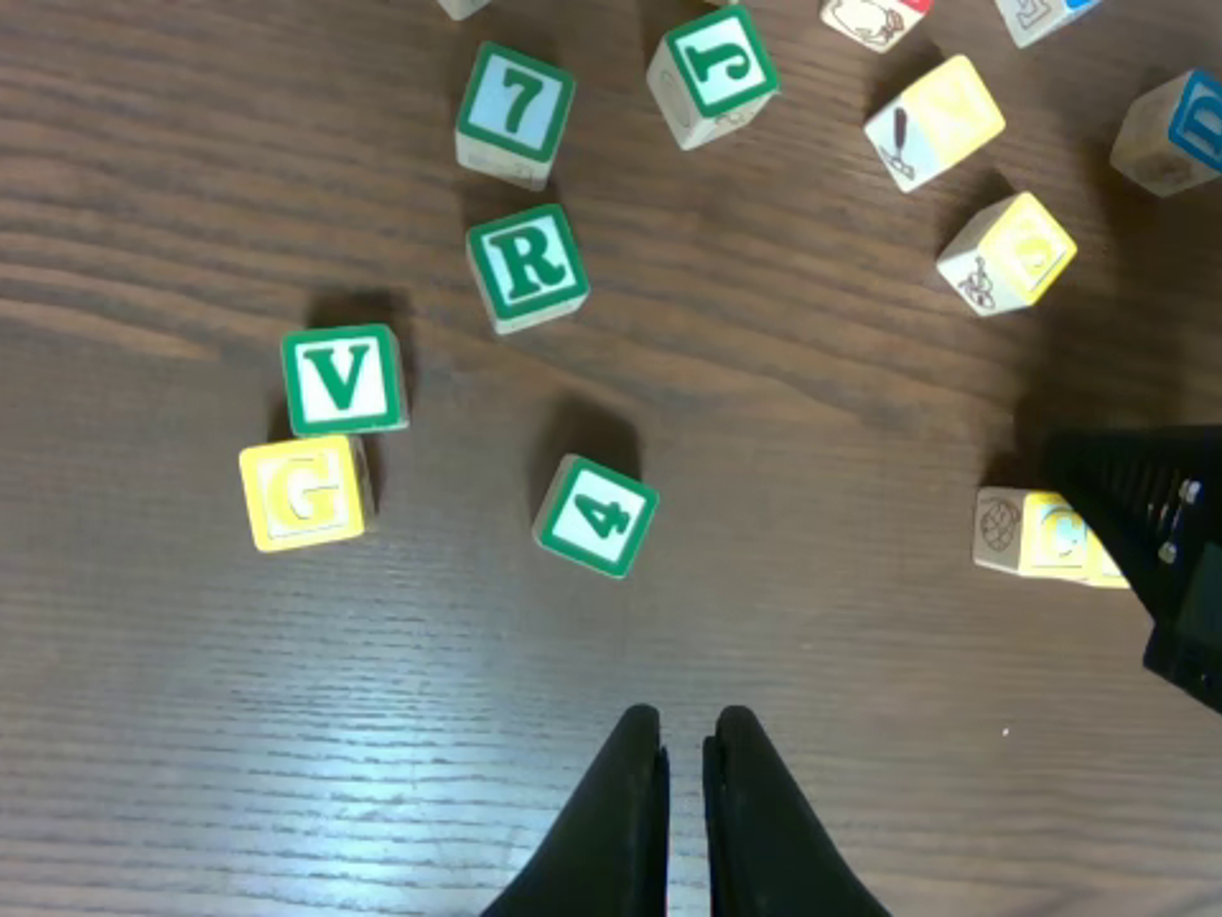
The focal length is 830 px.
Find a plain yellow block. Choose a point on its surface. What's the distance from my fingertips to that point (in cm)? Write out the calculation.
Where the fingertips would meet: at (672, 752), depth ≈ 9.5 cm
Plain yellow block: at (304, 475), depth ≈ 23.7 cm
Forward = object depth − fingertip depth = 23.7 − 9.5 = 14.2 cm
Right of the fingertips ≈ -10.7 cm
Down from the fingertips ≈ -2.9 cm
Total distance = √(forward² + right² + down²) = √(14.2² + (-10.7)² + (-2.9)²) = 18.0 cm
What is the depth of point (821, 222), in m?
0.305
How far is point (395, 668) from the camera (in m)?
0.274
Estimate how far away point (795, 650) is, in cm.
30.7
